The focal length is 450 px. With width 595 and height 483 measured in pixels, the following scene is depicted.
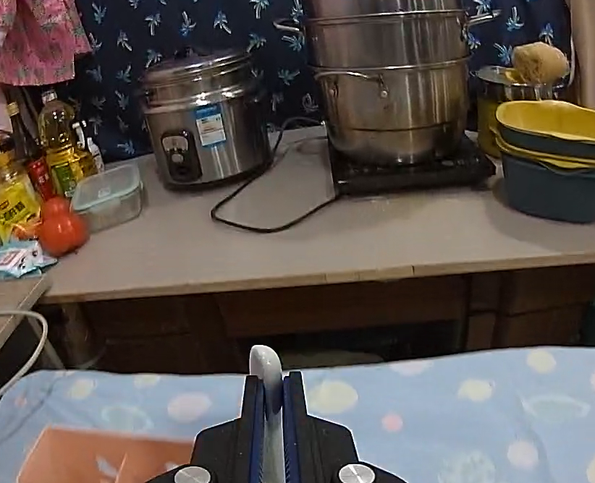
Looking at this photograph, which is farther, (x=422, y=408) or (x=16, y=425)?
(x=16, y=425)

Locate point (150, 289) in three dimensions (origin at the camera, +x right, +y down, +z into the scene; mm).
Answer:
(-210, 67, 617)

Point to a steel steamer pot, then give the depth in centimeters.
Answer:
[386,60], 63.6 centimeters

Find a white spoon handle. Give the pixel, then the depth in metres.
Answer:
[269, 364], 0.114 metres

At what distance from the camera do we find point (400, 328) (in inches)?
33.43

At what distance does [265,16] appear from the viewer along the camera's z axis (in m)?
0.949

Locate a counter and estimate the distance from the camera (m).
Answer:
(381,256), 0.597 m

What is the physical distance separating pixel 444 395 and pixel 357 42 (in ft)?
1.683

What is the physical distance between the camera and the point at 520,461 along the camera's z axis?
324 millimetres

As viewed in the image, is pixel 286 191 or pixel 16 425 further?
pixel 286 191

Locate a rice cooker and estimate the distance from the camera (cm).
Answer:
(203,126), 80.4 cm

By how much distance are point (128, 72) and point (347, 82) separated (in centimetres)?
65.8

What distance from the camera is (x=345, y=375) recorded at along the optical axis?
0.453m

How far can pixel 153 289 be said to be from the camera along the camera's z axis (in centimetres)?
61.6

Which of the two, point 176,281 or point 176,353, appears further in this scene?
point 176,353

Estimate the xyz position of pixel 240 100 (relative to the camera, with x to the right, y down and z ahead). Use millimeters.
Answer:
(-105, -269, 821)

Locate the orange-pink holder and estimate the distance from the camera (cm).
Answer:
[75, 469], 26.8 cm

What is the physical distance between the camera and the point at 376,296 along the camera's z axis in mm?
723

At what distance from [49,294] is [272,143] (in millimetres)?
609

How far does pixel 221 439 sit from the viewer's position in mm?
87

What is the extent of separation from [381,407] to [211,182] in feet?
1.938

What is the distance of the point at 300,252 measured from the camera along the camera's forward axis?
0.634 meters
